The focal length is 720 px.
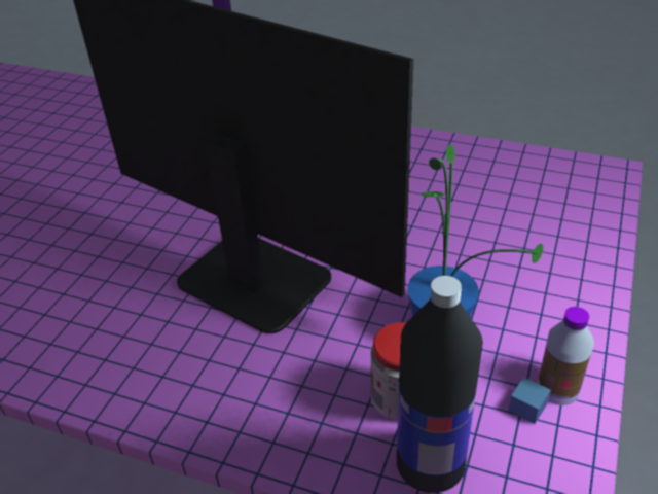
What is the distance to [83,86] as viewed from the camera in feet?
5.759

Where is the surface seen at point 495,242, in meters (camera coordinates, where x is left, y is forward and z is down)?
(-0.288, 1.249, -0.008)

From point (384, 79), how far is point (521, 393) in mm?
457

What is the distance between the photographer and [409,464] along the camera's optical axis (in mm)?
872

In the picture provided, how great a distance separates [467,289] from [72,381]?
589mm

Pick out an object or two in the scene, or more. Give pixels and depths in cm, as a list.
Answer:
- block [528,400]: 95.0 cm
- monitor [267,143]: 97.6 cm
- bottle [567,357]: 92.2 cm

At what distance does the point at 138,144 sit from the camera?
3.832 feet

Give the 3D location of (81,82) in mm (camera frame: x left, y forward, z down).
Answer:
(609, 1772, -404)

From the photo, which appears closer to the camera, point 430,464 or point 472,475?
point 430,464

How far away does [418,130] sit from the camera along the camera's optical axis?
5.052ft

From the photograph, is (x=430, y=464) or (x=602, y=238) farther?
(x=602, y=238)

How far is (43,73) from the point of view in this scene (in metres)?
1.820

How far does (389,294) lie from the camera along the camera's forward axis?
3.808ft

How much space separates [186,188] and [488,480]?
63.1cm

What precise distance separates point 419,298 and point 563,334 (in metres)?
0.203

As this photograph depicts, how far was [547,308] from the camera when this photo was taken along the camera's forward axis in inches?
44.24

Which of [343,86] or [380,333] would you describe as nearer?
[343,86]

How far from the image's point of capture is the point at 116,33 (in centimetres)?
103.7
